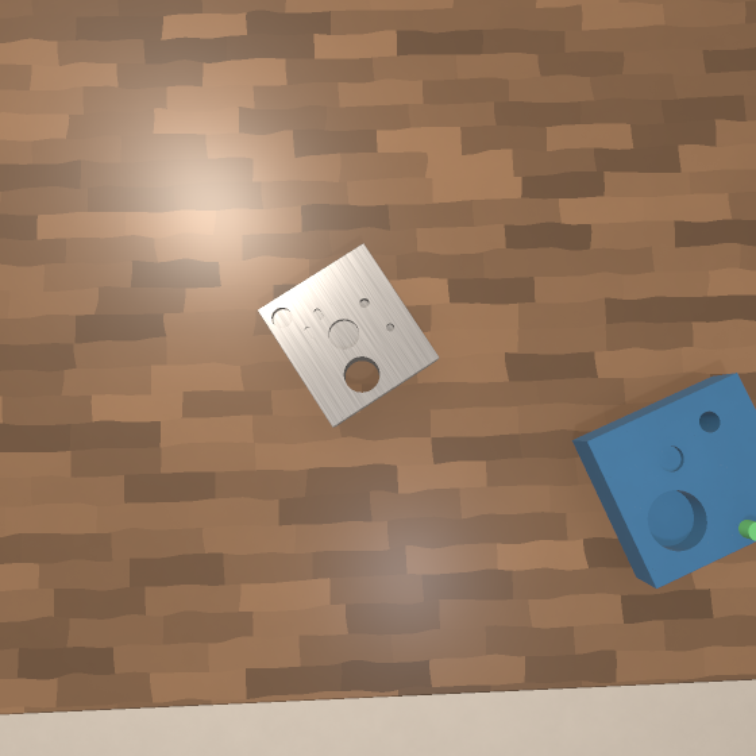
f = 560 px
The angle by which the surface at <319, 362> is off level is 0°.
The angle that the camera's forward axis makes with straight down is 5°.
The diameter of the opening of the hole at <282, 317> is 19 mm.
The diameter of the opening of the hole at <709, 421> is 19 mm.
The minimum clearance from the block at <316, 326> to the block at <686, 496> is 152 mm.
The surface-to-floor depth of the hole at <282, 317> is 9 mm.
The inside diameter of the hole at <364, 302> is 9 mm.
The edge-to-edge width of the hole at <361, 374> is 33 mm.
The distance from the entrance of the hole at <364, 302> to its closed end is 10 mm.
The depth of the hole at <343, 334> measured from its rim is 9 mm.
